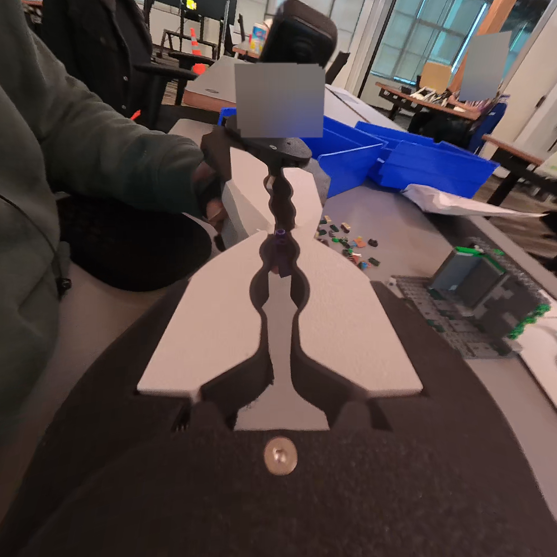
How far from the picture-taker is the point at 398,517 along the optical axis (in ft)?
0.152

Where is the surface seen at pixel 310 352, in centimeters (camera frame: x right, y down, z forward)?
(0.8, 1.8, 7.4)

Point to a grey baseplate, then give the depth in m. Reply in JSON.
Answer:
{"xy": [431, 310], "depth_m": 0.359}

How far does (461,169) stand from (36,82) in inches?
29.56

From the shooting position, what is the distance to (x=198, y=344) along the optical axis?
76 mm

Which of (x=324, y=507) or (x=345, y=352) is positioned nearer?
(x=324, y=507)

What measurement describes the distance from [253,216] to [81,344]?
17.6 centimetres

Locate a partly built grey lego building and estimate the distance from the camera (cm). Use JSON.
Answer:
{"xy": [476, 292], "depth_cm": 36.6}

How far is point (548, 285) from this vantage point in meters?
0.505

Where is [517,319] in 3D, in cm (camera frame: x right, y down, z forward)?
(26.3, 4.2, 32.1)

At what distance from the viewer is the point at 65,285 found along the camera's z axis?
0.248m

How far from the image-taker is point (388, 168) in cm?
60.3

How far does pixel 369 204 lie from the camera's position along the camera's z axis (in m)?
0.578

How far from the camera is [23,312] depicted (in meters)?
0.187

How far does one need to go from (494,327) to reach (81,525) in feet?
1.356

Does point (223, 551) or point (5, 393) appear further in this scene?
point (5, 393)

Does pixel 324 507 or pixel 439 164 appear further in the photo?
pixel 439 164

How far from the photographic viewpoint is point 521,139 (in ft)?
13.488
